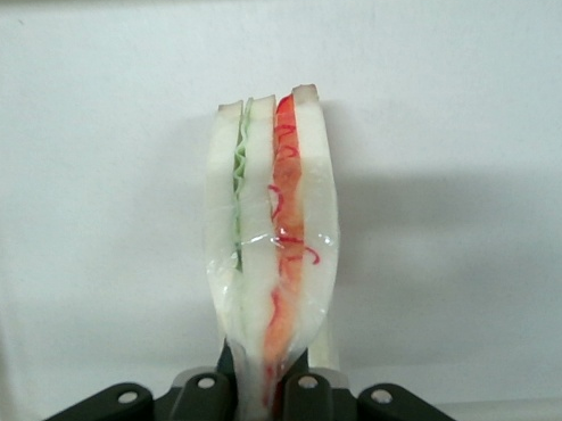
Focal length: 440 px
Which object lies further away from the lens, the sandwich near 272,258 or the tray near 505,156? the tray
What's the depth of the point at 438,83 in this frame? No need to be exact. 223 millimeters
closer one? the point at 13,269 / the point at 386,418 the point at 386,418
